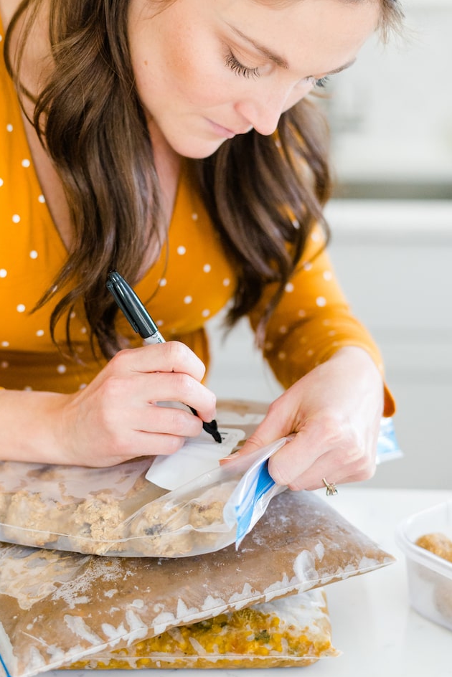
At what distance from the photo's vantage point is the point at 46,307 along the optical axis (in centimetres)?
91

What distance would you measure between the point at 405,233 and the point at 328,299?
118 cm

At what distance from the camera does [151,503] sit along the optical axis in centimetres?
65

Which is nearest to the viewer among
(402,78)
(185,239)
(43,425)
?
(43,425)

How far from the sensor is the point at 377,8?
71cm

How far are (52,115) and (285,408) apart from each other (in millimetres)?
388

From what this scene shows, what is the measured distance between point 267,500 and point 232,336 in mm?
1622

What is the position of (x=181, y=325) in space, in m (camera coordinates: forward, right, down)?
(1.05, -0.06, -0.02)

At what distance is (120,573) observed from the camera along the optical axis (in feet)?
2.10

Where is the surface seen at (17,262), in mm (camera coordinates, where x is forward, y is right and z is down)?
(873, -231, -84)

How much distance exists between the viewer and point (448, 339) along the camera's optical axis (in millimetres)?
2262

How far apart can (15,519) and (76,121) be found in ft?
1.35

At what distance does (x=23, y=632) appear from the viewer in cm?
59

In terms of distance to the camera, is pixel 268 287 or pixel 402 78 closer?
pixel 268 287

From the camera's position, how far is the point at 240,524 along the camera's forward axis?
0.61m

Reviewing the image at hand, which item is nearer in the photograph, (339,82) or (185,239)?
(185,239)

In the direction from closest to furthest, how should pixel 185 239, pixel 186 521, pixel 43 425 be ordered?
pixel 186 521 → pixel 43 425 → pixel 185 239

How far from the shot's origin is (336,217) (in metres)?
2.15

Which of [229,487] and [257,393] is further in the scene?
[257,393]

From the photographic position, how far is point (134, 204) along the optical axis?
34.4 inches

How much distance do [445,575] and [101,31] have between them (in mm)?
613

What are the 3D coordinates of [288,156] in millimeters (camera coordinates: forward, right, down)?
(1006, 79, -233)

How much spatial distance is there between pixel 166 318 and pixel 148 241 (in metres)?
0.15
